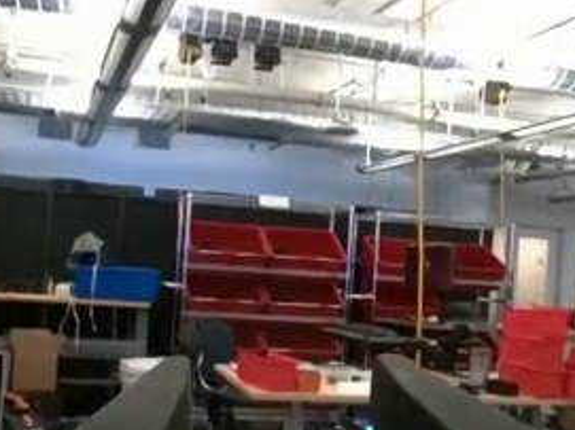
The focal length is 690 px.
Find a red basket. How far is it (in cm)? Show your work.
Position in the image: (225, 242)
Edges: (189, 241), (265, 246)
Size in pixels = sqrt((265 - 189)**2 + (246 - 241)**2) = 76 px
Actual size ~ 47.8 cm
Distance = focal length * actual size / size in pixels = 690 * 47.8 / 76 = 434.0 cm
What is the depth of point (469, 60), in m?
4.307
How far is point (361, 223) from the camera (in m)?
4.734
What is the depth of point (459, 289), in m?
4.659
